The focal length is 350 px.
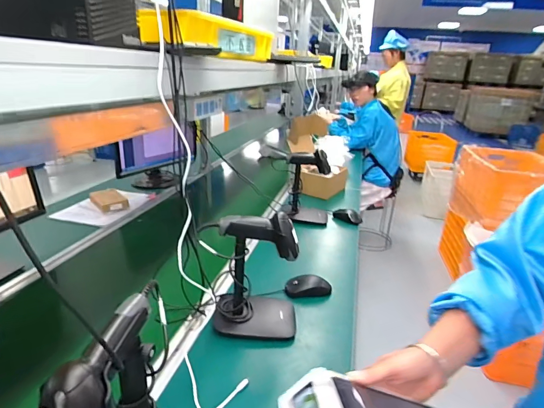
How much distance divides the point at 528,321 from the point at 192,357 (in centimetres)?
52.4

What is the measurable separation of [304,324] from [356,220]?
2.093 ft

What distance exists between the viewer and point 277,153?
7.223 ft

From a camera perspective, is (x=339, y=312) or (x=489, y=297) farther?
(x=339, y=312)

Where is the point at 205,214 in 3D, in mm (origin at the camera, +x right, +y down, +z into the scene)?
(-360, 57, 1895)

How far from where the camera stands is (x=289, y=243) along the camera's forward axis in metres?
0.646

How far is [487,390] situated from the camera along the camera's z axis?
135.8cm

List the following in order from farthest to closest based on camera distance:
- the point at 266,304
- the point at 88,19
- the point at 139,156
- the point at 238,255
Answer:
the point at 139,156 → the point at 266,304 → the point at 238,255 → the point at 88,19

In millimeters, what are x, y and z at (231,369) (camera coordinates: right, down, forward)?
(-73, 296, 622)

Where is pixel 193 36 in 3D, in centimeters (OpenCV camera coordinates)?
(-15.6, -33.2, 68.8)

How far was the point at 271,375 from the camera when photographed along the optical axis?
62.4 centimetres

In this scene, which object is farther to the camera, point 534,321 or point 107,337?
point 534,321

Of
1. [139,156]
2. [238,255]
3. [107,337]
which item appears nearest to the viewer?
[107,337]

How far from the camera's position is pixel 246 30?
87.4 centimetres

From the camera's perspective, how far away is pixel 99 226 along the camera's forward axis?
1151 mm

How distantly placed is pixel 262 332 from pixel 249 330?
0.028m

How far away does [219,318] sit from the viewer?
0.711m

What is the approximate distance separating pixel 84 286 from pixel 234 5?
46.18 inches

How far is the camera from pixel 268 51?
3.389ft

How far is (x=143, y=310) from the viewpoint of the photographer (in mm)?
398

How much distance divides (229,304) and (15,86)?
51.7cm

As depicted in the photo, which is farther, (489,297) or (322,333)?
(322,333)
